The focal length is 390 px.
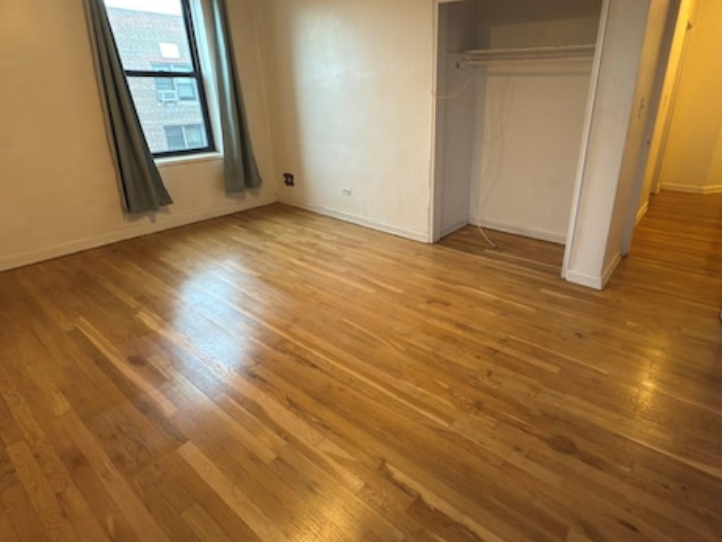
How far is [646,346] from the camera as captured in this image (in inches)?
79.8

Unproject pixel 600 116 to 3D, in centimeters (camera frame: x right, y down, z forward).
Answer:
(157, -101, 226)

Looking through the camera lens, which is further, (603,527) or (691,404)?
(691,404)

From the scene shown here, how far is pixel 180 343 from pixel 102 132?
2.34m

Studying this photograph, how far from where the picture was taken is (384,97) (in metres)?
3.44

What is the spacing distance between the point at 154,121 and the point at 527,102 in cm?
356

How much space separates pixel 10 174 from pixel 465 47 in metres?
3.78

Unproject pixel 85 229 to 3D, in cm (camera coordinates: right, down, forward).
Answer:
(-236, -40, 380)

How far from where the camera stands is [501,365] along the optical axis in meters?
2.01

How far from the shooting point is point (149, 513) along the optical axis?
1.54 metres

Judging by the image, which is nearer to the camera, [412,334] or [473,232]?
[412,334]

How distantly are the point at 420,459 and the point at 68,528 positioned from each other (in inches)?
47.2

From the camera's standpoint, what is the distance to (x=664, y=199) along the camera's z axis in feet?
14.8

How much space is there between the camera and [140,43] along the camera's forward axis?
3.75m

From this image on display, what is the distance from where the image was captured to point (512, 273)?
9.60ft

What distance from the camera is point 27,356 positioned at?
2419 millimetres

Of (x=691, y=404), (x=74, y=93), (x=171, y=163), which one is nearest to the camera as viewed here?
(x=691, y=404)

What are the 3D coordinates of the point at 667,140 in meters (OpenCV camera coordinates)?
(4.31, -1.83, 4.76)

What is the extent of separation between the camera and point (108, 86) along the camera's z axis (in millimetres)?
3422

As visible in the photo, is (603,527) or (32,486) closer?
(603,527)

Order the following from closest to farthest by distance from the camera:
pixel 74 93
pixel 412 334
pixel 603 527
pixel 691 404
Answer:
pixel 603 527 < pixel 691 404 < pixel 412 334 < pixel 74 93

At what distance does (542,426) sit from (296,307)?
1649mm

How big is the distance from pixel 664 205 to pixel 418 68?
141 inches
